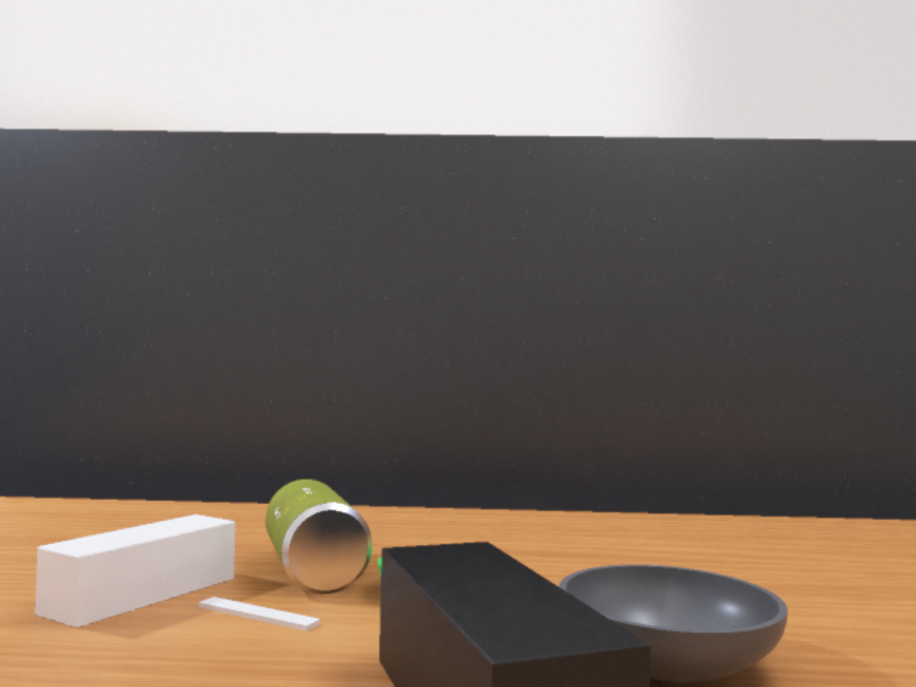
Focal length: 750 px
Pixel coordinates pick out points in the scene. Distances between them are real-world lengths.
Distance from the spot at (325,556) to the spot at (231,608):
2.9 inches
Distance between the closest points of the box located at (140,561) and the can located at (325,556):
1.1 inches
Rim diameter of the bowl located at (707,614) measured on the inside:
4.7 inches
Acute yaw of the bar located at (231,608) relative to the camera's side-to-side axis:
26 degrees
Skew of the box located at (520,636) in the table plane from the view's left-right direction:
71 degrees
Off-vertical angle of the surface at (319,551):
0 degrees
